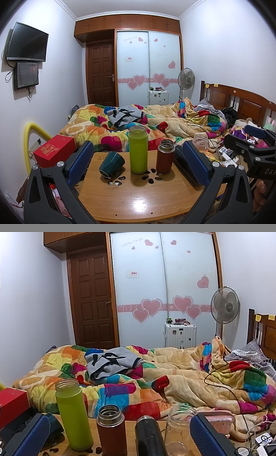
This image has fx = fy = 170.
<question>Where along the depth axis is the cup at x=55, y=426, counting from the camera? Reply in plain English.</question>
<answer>The camera depth at the cup at x=55, y=426 is 1.2 feet.</answer>
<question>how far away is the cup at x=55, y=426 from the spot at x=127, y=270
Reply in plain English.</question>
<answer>Straight-line distance, the spot at x=127, y=270 to the cup at x=55, y=426: 7.3 feet.</answer>
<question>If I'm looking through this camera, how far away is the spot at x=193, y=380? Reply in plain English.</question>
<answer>The spot at x=193, y=380 is at a depth of 2.5 feet.</answer>
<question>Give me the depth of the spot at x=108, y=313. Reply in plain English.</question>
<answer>The distance from the camera to the spot at x=108, y=313 comes out to 9.6 feet.</answer>
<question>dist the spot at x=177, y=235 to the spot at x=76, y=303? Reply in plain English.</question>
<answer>The 3D distance between the spot at x=177, y=235 and the spot at x=76, y=303 comes to 6.9 feet.</answer>
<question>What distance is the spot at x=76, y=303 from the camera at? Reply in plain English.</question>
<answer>The image puts the spot at x=76, y=303 at a depth of 9.5 feet.</answer>
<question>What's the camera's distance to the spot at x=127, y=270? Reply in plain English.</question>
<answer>The depth of the spot at x=127, y=270 is 7.2 feet.</answer>
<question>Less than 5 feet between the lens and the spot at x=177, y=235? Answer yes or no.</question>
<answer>no</answer>
